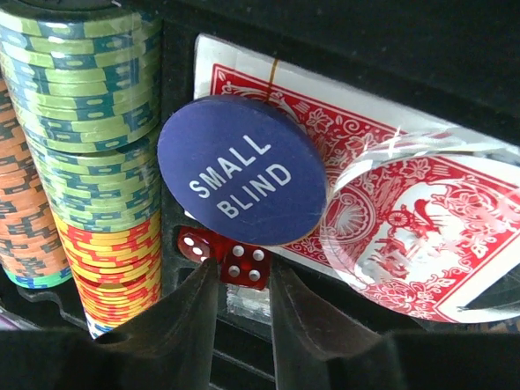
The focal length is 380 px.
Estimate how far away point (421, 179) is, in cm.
8.5
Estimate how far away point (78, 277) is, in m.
0.156
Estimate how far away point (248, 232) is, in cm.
11.4
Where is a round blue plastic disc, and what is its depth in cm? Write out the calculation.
Position in the image: (240, 160)
Edges: (161, 131), (325, 207)
Apparent size = √((325 − 161)² + (207 − 131)²) = 181 px
True size ≈ 4.7 cm
Depth = focal length × true size / apparent size = 380 × 4.7 / 181 = 9.9 cm
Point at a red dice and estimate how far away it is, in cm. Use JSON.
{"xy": [242, 259], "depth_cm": 14.3}
